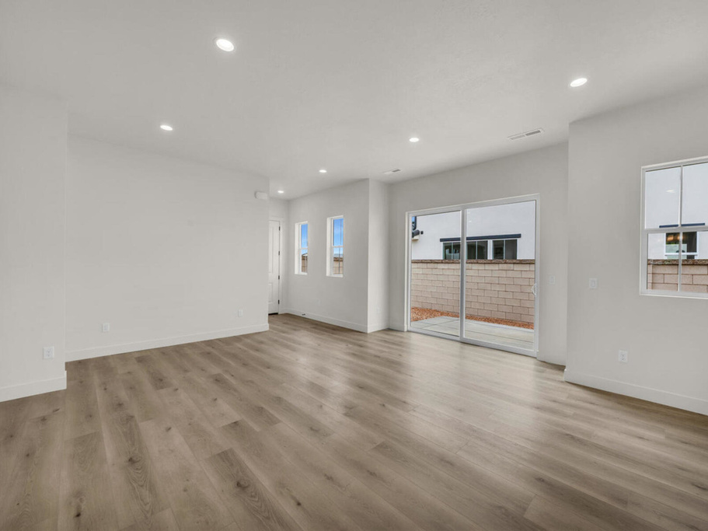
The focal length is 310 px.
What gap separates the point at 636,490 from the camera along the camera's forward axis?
1694 mm

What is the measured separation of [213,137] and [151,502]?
3.76 metres

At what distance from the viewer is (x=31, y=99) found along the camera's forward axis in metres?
3.04

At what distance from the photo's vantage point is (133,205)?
14.6 feet

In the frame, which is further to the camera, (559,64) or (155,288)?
(155,288)

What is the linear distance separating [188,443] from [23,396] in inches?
81.2

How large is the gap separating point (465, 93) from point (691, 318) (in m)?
2.82

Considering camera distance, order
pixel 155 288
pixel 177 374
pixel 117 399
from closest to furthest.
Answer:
pixel 117 399 → pixel 177 374 → pixel 155 288

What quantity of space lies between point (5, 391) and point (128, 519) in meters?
2.46

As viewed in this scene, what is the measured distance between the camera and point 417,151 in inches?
169

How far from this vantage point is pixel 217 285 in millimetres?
5246

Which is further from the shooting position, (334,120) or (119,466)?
(334,120)

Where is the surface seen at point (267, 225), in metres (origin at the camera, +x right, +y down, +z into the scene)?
(-1.58, -0.74, 5.76)

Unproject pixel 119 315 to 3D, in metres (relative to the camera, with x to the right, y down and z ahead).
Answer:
(-3.23, 0.68, 4.39)

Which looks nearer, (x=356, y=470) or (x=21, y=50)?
(x=356, y=470)

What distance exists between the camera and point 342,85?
2.74 metres

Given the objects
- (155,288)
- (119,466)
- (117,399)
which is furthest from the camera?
(155,288)

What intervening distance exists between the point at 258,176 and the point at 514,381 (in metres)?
5.11

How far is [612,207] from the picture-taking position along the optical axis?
3.03 metres

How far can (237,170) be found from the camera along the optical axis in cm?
541

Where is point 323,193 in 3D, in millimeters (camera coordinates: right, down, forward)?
(-639, -1560, 6728)

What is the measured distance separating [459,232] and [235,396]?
4.13 meters

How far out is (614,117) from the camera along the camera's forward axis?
3005 millimetres
